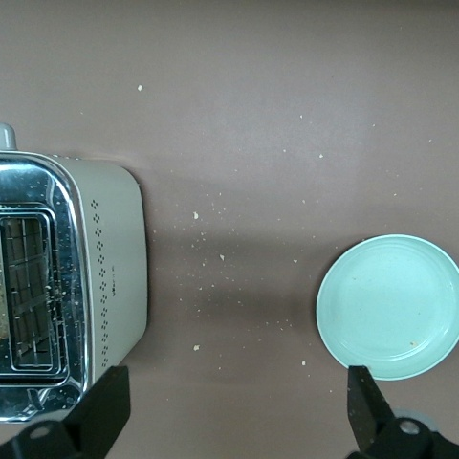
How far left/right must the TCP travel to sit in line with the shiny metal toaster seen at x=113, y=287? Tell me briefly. Maybe 14.3 centimetres left.
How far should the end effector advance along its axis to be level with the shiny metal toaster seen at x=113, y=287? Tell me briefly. About 21.3 centimetres.
